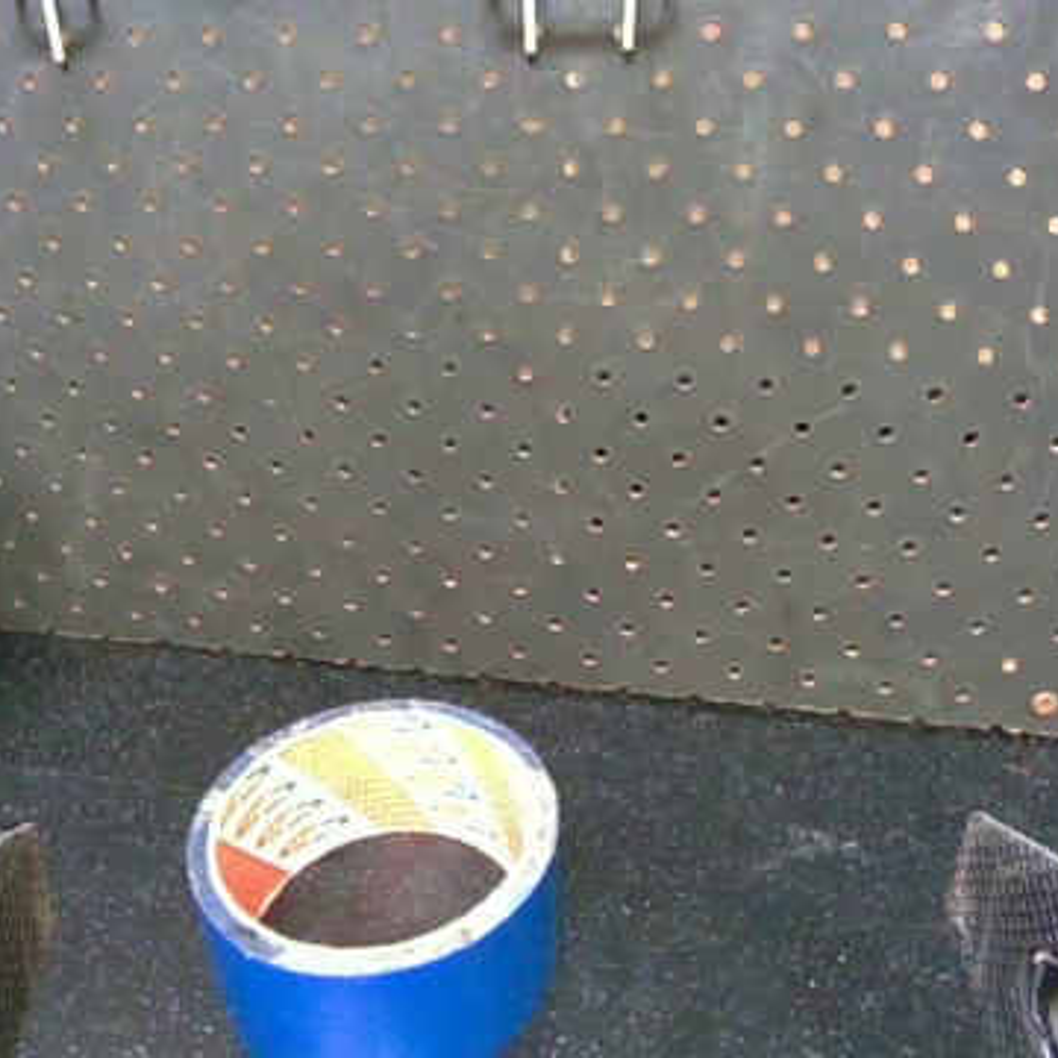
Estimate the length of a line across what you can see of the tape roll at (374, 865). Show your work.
Actual size ≈ 8.6 cm
Edges: (192, 877), (556, 877)
Apparent size = 556 − 192 = 364 px
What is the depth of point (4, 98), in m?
0.316
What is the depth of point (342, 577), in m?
0.357
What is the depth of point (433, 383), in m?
0.323
